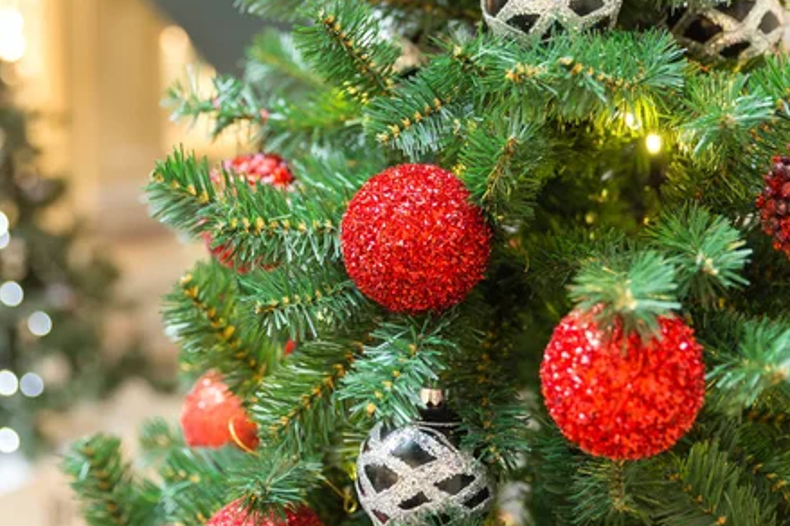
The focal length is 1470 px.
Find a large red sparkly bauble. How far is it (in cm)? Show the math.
Pixel: (623, 386)
Edges: (540, 375), (704, 397)
Apparent size = √((704 − 540)² + (397 − 375)²) = 165 px
True size ≈ 8.3 cm
Depth = focal length × true size / apparent size = 1470 × 8.3 / 165 = 73.9 cm
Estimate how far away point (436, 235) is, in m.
0.813
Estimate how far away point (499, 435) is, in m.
0.850
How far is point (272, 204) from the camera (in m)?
0.877
